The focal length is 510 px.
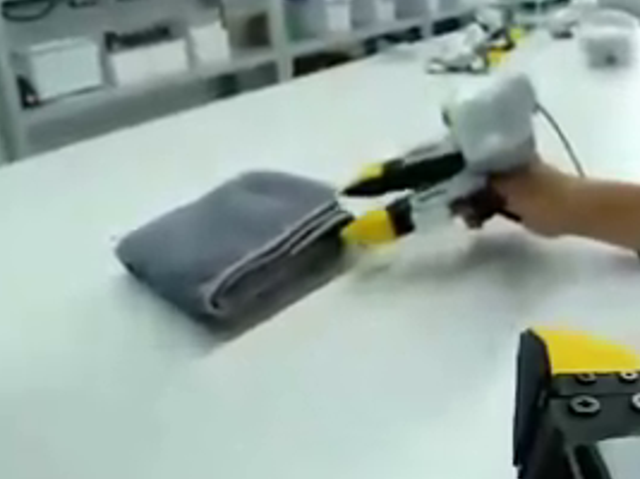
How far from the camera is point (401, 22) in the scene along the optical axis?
332.4cm

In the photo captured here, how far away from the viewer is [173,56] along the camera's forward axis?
2.55 meters

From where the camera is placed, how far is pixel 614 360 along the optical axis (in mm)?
105

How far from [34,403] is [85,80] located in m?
2.30

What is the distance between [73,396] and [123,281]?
0.18 m

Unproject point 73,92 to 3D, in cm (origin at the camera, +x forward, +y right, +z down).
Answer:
(220.1, -120.3, -69.2)

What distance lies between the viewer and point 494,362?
0.34 meters

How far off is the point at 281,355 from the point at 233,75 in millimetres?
3047

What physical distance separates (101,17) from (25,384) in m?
2.75

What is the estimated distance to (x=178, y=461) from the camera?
0.938 feet

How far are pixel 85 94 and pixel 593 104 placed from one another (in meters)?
2.18

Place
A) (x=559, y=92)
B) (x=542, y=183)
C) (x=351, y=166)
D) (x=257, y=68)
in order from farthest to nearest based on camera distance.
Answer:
(x=257, y=68), (x=559, y=92), (x=351, y=166), (x=542, y=183)

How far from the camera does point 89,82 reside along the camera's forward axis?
7.364ft

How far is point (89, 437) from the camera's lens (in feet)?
0.98

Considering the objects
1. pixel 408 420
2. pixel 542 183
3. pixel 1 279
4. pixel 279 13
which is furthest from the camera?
pixel 279 13

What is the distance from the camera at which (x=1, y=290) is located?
480mm

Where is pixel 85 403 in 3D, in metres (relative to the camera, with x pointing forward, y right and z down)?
(0.330, -0.161, 0.128)

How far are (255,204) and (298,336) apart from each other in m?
0.15

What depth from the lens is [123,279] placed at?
1.640 ft

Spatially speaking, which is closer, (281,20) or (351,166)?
(351,166)

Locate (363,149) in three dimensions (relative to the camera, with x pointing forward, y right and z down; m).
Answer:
(0.796, 0.069, -0.139)

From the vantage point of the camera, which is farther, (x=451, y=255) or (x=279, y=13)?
(x=279, y=13)

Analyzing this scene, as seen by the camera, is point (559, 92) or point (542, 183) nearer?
point (542, 183)
